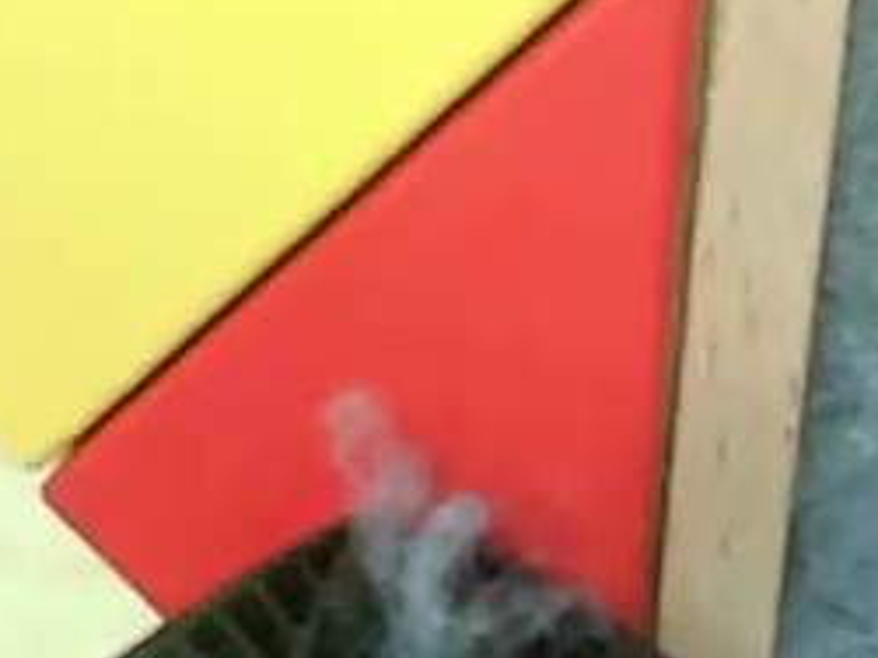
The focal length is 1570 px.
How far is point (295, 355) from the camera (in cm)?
12.3
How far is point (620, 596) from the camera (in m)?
0.13
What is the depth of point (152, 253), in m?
0.12
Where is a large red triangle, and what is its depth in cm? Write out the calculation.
Position in the image: (501, 285)
Opposite edges: (361, 197), (654, 527)
Size in the image = √((654 - 361)² + (527 - 197)²) = 441 px
True size ≈ 3.5 cm
Distance from the camera = focal length × true size / size in the image = 1570 × 3.5 / 441 = 12.5 cm
